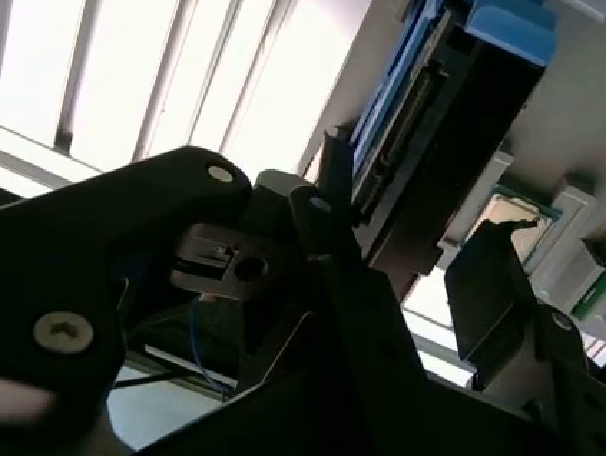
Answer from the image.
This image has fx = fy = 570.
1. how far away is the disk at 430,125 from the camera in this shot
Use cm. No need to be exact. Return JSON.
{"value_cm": 12}
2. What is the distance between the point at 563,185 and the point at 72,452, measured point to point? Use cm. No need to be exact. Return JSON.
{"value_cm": 25}
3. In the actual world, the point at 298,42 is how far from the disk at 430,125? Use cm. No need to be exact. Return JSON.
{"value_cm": 16}
